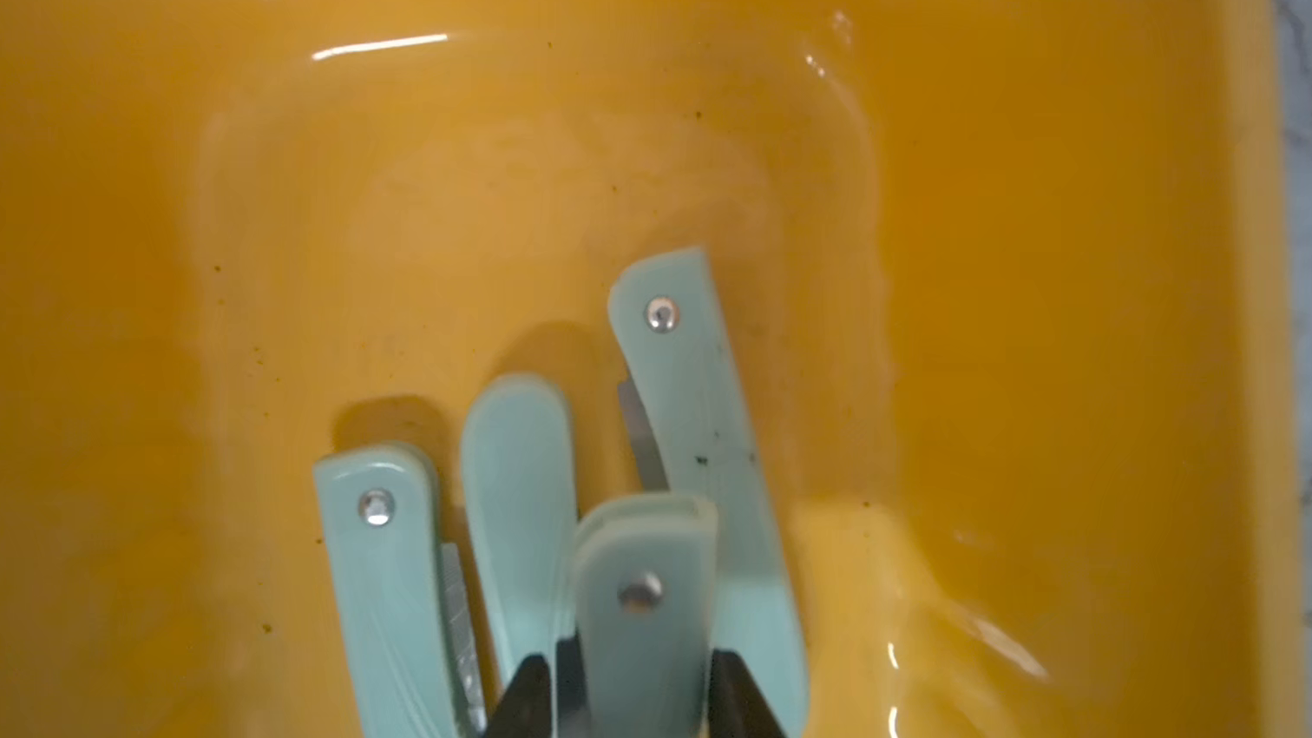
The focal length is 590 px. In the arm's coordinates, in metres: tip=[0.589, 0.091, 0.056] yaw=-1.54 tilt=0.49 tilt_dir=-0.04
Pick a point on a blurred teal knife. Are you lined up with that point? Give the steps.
Blurred teal knife: pixel (646, 585)
Going straight down, the gripper lands at: (635, 686)
Offset right in the image ≈ 0.001 m
Offset up in the image ≈ 0.020 m
Image right, in the arm's axes = (cos(yaw), sin(yaw)) = (cos(-1.54), sin(-1.54)) = (0.031, -1.000)
Image up, in the arm's axes = (-sin(yaw), cos(yaw)) = (1.000, 0.031)
Move = offset right × image right + offset up × image up = 0.001 × (0.031, -1.000) + 0.020 × (1.000, 0.031) = (0.020, 0.000) m
Target = tip + move = (0.589, 0.091) + (0.020, 0.000) = (0.609, 0.091) m
Distance to move = √(0.020² + 0.000²) = 0.02000 m
Lined up (within 0.02 m)? 0.02000 ≥ 0.02, so no
